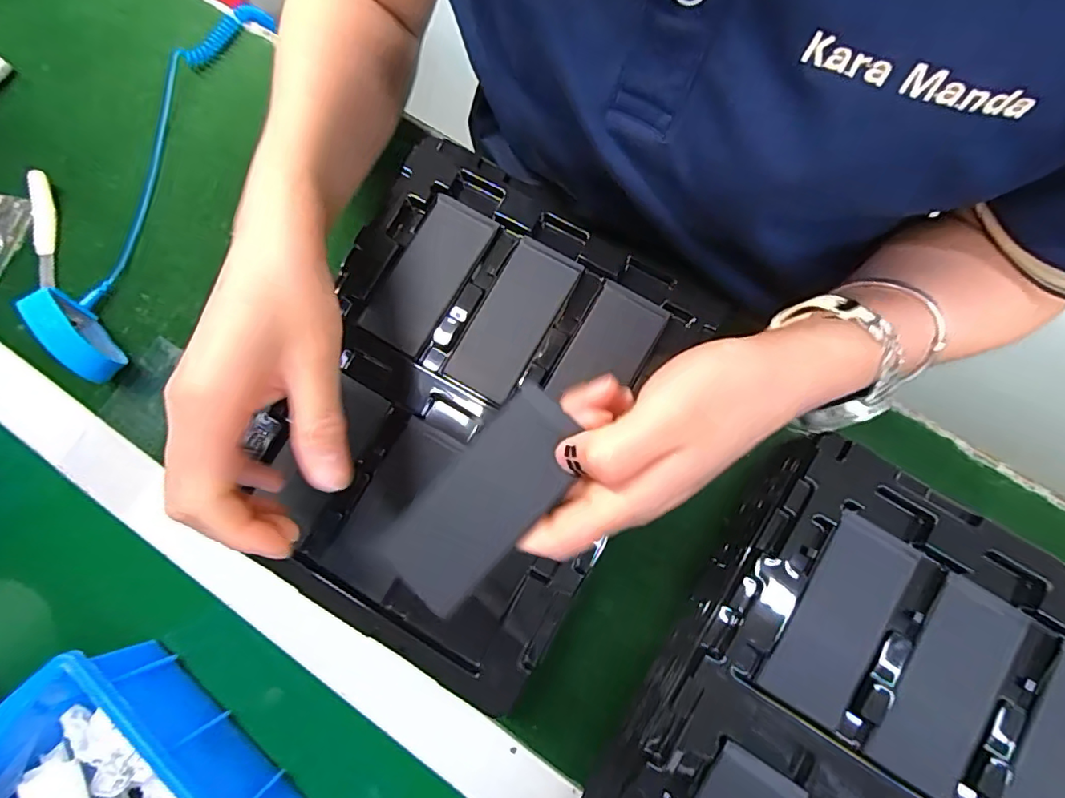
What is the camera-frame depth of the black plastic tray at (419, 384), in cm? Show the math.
Edges: (571, 220), (349, 625)
Real size parallel to the image plane ≈ 28.2 cm
Size in pixels = √((571 − 349)² + (625 − 220)²) = 462 px
Focal length ≈ 530 px
Distance from the camera = focal length × real size ÷ size in pixels = 530 × 28.2 ÷ 462 = 32.4 cm
